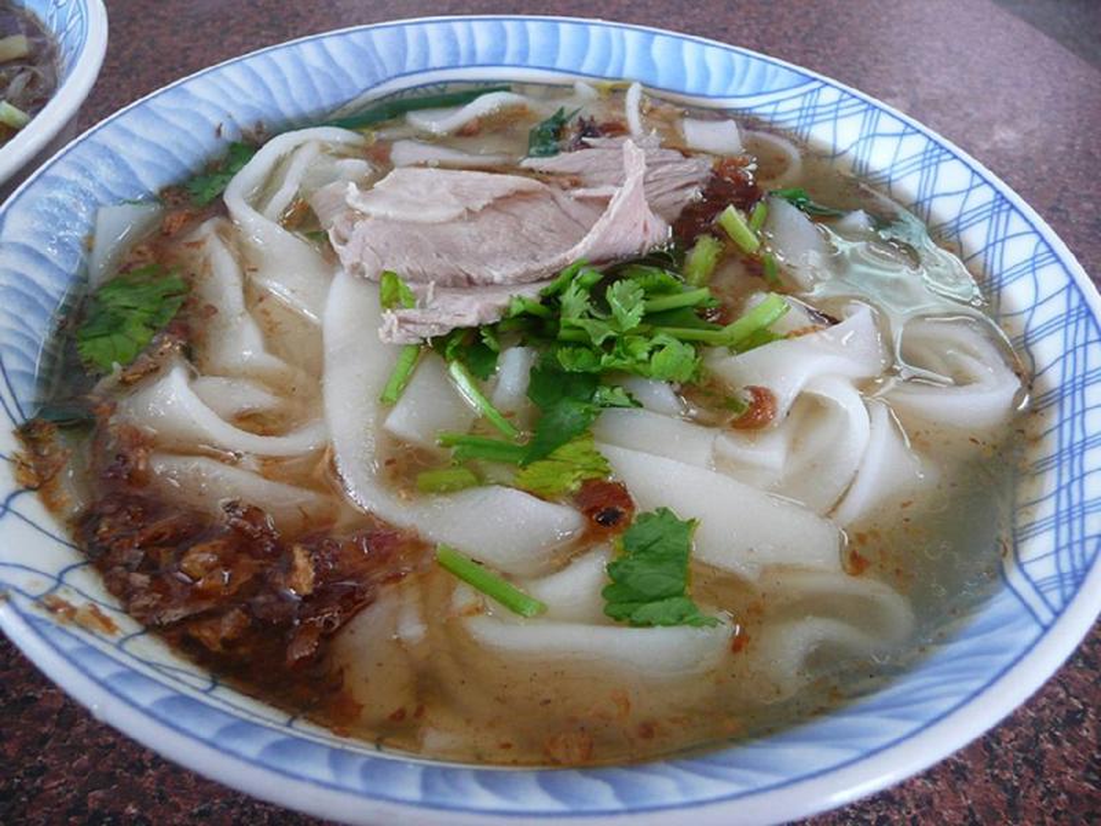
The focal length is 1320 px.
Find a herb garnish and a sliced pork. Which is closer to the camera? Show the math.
Herb garnish: at (654, 574), depth ≈ 21.1 cm
Sliced pork: at (486, 237), depth ≈ 25.4 cm
Depths: 21.1 < 25.4
Closer: herb garnish
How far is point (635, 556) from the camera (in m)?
0.21
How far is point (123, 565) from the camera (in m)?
0.20
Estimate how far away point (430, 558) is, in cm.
21.7
